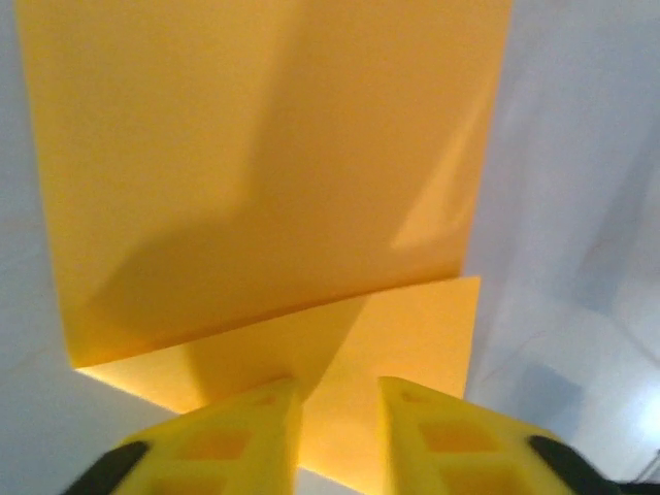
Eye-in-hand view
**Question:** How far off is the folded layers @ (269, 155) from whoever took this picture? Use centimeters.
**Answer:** 7.6

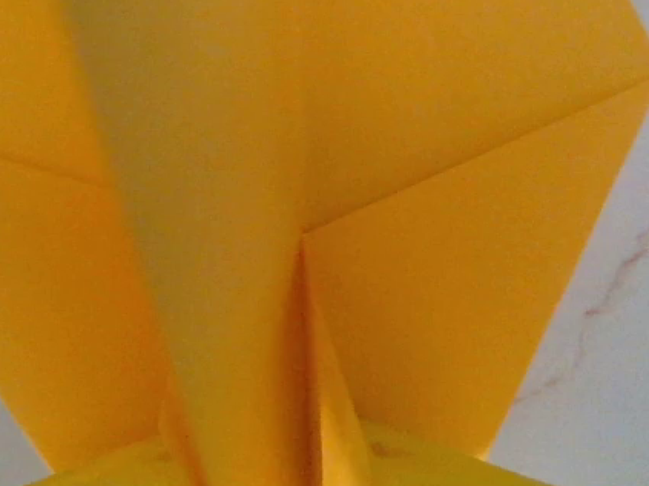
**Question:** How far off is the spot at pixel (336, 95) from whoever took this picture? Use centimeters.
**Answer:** 9.6

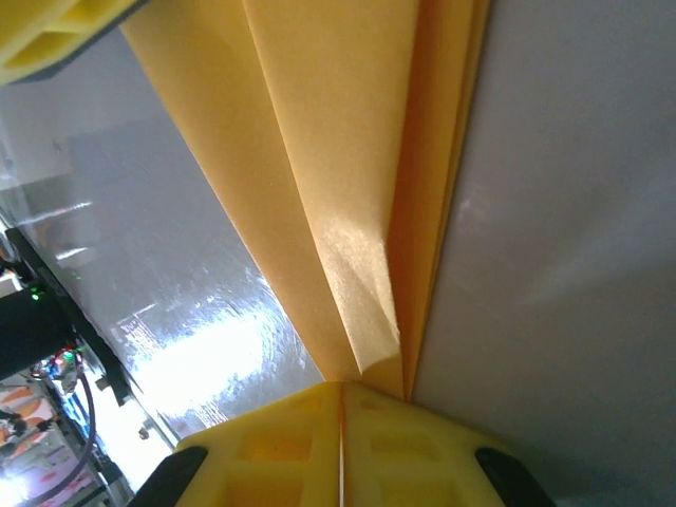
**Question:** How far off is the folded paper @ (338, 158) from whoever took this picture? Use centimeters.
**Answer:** 6.7

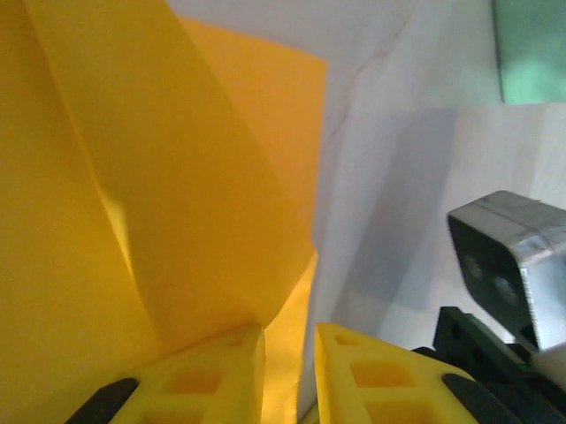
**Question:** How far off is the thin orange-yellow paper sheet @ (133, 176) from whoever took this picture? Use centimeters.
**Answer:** 6.7

